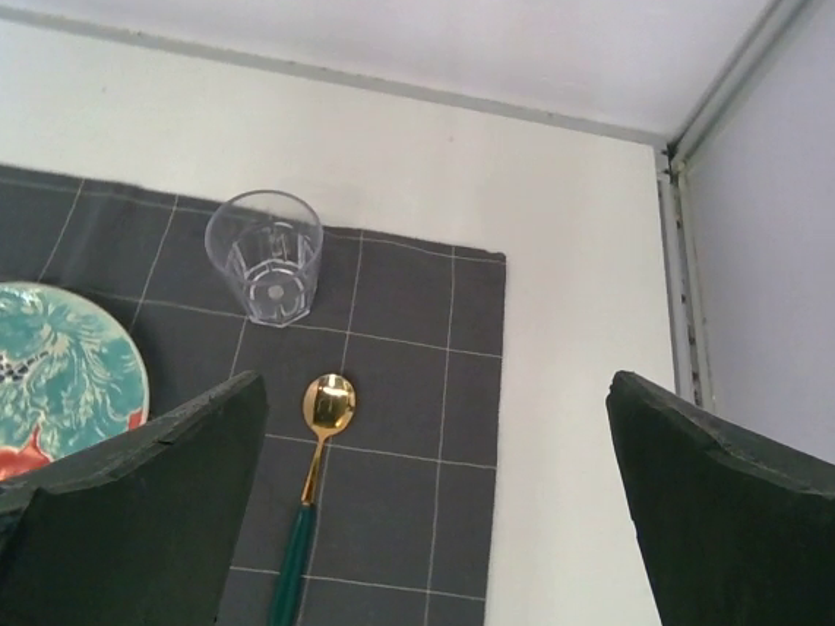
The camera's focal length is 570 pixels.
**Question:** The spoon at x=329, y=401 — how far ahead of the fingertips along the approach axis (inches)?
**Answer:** 5.7 in

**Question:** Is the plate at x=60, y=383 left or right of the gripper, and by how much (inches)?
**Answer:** 11.2 in to the left

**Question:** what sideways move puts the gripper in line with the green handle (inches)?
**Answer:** 4.2 in to the left

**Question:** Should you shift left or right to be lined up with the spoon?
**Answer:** left

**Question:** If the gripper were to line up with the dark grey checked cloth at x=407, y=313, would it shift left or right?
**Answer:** left

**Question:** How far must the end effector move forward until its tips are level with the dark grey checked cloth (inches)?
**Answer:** 9.4 in

